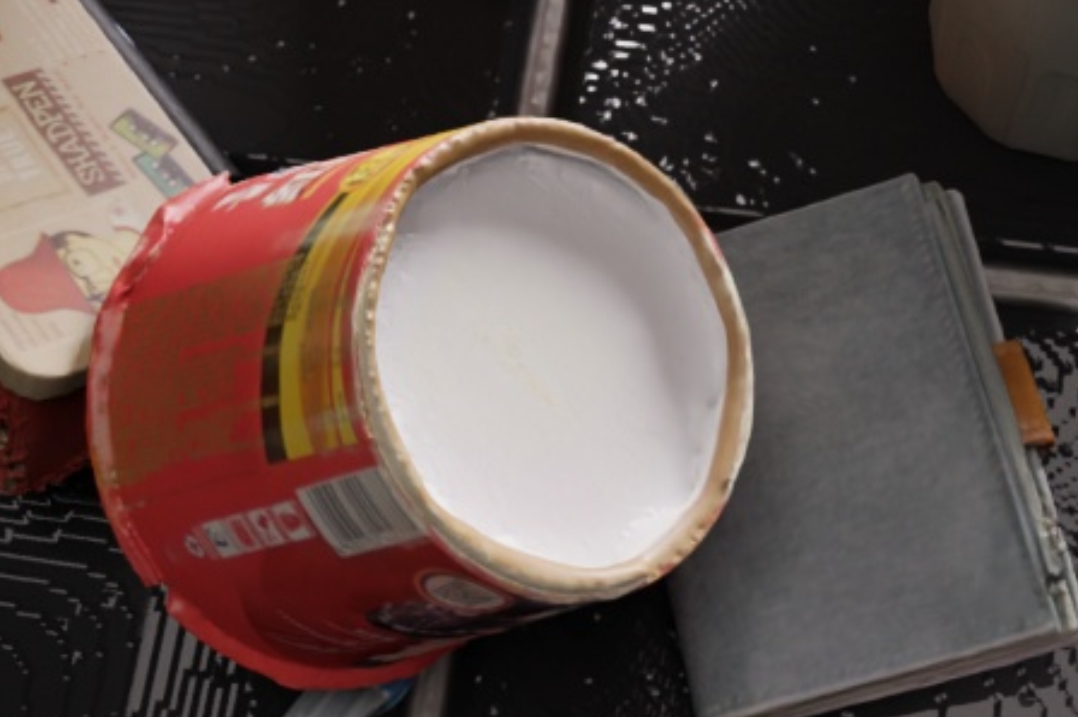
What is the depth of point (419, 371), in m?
0.472
